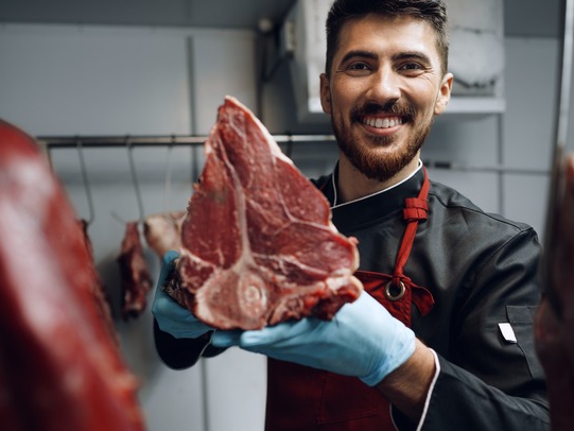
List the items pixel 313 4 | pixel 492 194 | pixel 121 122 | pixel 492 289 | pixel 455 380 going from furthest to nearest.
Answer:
pixel 492 194 > pixel 121 122 > pixel 313 4 > pixel 492 289 > pixel 455 380

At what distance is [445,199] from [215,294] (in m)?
1.04

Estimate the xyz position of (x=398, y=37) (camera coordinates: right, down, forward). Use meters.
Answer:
(0.34, -0.55, 1.45)

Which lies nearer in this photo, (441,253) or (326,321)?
(326,321)

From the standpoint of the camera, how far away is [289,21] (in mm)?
2388

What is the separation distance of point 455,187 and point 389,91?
1753 mm

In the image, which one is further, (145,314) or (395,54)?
(145,314)

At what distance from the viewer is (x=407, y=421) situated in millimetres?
1123

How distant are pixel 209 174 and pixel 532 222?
2810 mm

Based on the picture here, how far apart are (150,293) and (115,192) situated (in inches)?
23.3

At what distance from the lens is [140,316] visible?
260cm

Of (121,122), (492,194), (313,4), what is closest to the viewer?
(313,4)

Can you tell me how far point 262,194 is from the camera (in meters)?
0.96

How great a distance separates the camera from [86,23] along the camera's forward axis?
2.56m

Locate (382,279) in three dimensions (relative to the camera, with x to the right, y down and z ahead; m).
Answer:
(0.28, 0.19, 1.42)

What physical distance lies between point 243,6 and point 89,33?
87cm

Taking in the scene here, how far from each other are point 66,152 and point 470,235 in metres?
2.07

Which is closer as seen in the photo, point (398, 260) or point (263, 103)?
point (398, 260)

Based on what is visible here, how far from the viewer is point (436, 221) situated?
1561 mm

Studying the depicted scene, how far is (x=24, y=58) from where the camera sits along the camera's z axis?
8.19 feet

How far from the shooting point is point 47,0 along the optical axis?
227cm

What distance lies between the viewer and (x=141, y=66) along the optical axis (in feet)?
8.60

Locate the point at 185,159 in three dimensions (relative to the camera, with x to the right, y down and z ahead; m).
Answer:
(-0.57, -0.31, 2.65)
